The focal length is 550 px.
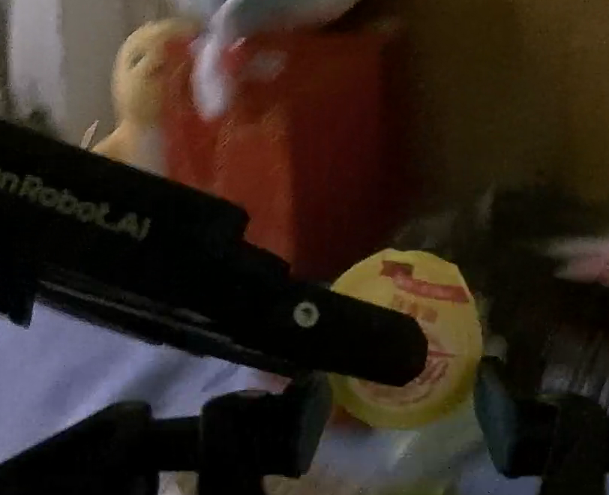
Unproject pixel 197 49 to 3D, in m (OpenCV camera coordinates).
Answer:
(-0.096, -0.168, 0.456)

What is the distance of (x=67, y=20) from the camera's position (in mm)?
685

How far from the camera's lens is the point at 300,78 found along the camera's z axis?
1.254ft

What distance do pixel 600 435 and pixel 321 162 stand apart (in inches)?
14.04

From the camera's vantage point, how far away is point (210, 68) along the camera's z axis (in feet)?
1.269

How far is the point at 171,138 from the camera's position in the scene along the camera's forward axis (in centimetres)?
52.4

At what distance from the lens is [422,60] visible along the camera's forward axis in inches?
16.77

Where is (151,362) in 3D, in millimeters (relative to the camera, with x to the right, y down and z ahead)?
(-98, 71, 338)

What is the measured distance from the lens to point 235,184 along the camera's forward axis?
1.472 feet

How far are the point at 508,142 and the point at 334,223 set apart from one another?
0.148m

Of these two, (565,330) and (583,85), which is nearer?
(565,330)

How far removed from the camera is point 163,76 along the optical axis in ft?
1.710

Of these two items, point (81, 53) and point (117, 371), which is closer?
point (117, 371)

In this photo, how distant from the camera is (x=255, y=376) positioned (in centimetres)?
31.5

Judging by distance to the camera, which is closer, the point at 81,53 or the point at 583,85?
the point at 583,85

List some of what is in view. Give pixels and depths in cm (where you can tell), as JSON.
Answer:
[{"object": "yellow foil lid", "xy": [415, 274]}, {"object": "red box", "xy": [303, 147], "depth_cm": 40.3}]

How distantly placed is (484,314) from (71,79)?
0.664 m

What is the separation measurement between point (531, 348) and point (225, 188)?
0.282 m
